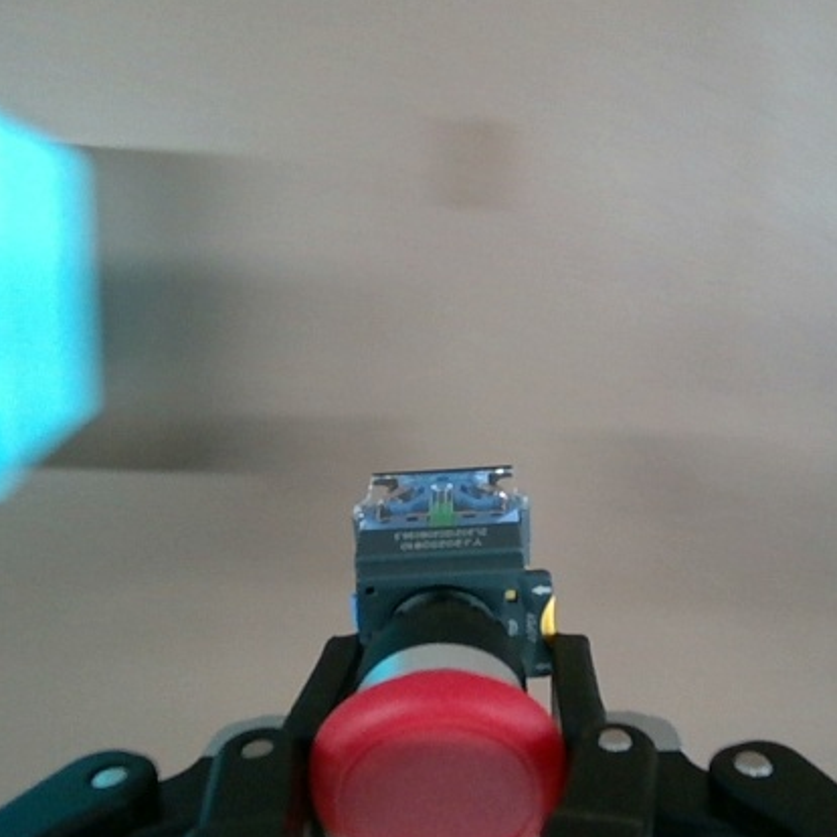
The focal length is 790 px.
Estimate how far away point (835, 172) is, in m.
0.28
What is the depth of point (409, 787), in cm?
11.0
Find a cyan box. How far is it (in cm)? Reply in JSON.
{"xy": [13, 213], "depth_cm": 20.6}
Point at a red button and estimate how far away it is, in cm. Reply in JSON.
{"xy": [435, 765], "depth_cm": 10.9}
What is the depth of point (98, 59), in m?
0.25
